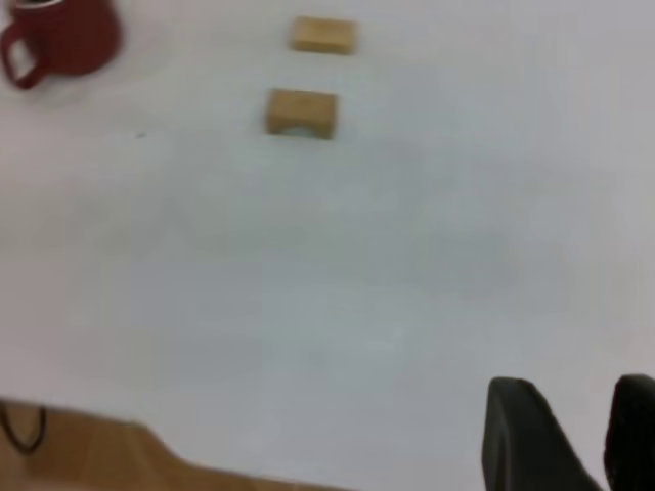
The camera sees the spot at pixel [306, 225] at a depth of 53.0cm.
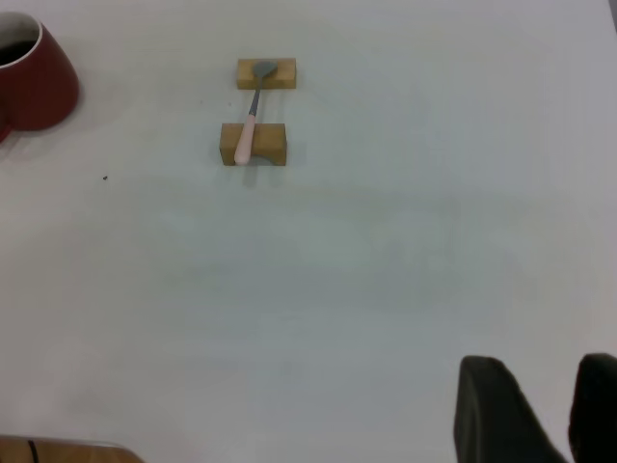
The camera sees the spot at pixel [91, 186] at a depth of 56.1cm.
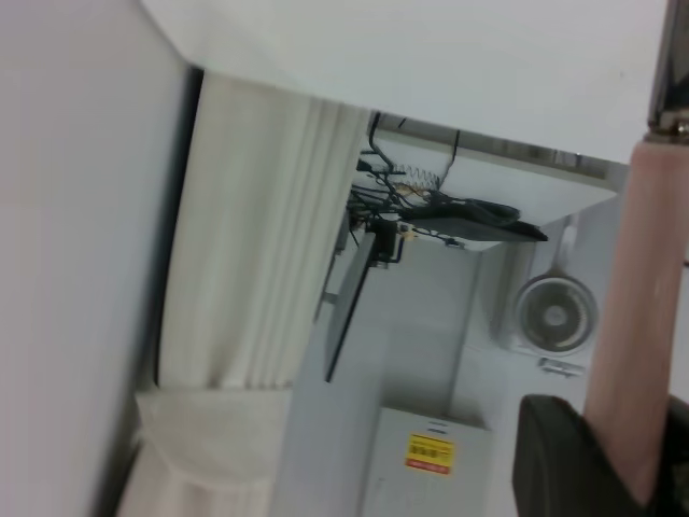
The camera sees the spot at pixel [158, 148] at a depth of 66.9cm.
